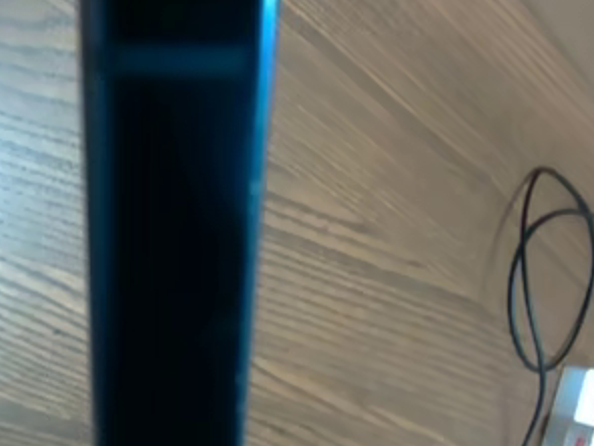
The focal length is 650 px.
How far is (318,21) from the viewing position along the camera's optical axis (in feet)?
1.454

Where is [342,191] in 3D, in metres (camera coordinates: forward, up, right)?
(0.470, 0.021, 0.029)

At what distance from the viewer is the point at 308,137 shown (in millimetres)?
444

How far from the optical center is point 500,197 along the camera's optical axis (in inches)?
24.25

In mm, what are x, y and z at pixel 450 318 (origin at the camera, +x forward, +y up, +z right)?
(575, -81, 125)

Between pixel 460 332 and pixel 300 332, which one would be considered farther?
pixel 460 332

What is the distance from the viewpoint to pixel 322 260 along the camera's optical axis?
1.513 feet

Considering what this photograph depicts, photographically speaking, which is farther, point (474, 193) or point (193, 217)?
point (474, 193)

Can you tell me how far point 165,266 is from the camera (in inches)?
1.93

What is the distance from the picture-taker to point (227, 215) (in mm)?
49

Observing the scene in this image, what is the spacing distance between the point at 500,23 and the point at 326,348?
319 millimetres

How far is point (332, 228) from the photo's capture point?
466 millimetres

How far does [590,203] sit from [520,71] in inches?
7.70

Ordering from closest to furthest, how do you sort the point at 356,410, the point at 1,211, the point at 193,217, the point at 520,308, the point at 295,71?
the point at 193,217
the point at 1,211
the point at 295,71
the point at 356,410
the point at 520,308

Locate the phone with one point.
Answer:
[171,209]

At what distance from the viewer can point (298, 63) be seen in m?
0.433

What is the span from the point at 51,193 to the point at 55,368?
9.1 cm

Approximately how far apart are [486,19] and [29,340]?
45.0cm
